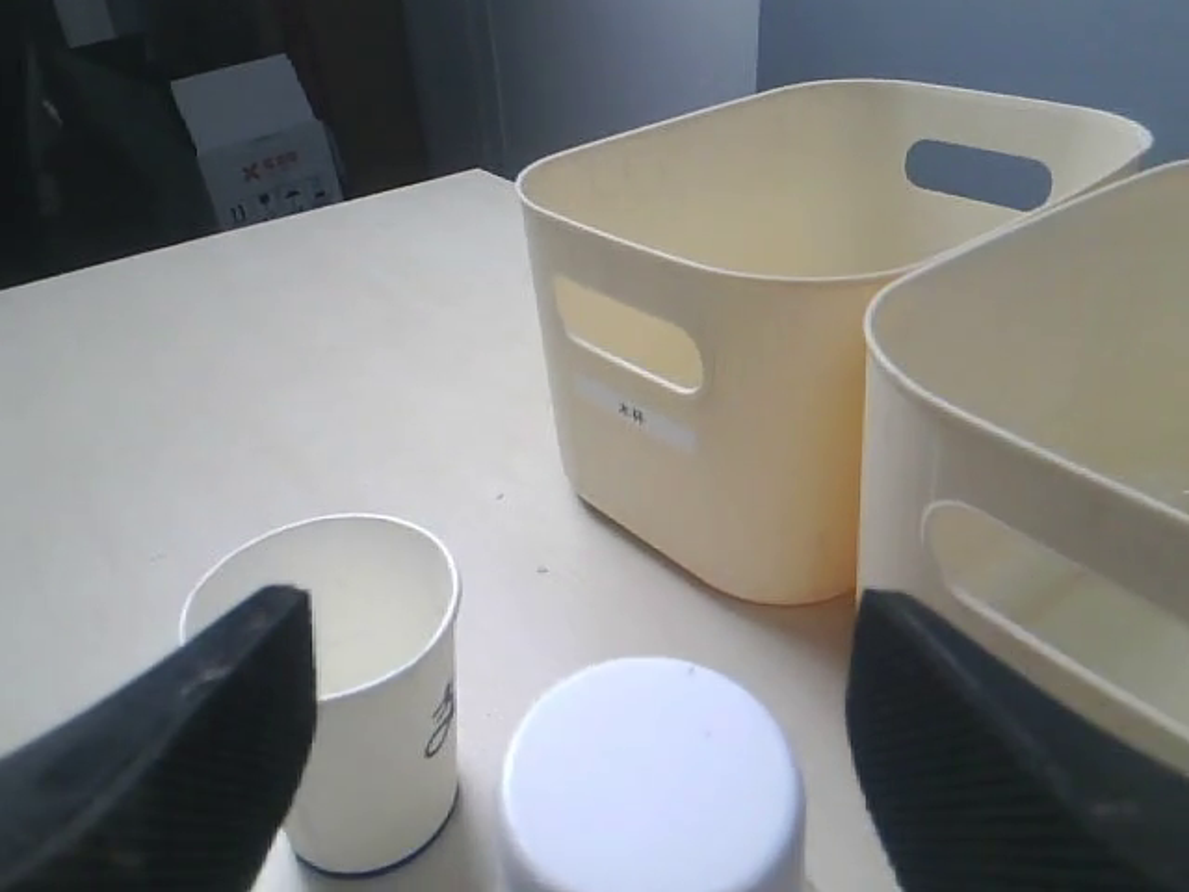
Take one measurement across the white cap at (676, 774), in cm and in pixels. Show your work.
Real size ≈ 3.7 cm
Opposite edges: (504, 774), (797, 774)
Apparent size = 797 - 504 = 293 px
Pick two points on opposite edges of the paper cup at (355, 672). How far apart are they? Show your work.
Real size ≈ 10.2 cm
Opposite edges: (279, 530), (439, 828)
Apparent size = √((439 - 279)² + (828 - 530)²) = 338 px
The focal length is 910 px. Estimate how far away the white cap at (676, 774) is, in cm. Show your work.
Depth = focal length · real size / apparent size = 910 · 3.7 / 293 = 11.5 cm
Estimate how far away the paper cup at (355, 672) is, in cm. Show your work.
Depth = focal length · real size / apparent size = 910 · 10.2 / 338 = 27.5 cm
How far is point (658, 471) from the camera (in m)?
0.35
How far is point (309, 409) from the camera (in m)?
0.51
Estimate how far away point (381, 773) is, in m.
0.25
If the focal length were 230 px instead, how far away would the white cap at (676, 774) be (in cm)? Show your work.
Depth = focal length · real size / apparent size = 230 · 3.7 / 293 = 2.9 cm
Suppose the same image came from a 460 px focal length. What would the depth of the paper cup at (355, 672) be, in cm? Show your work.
Depth = focal length · real size / apparent size = 460 · 10.2 / 338 = 13.9 cm
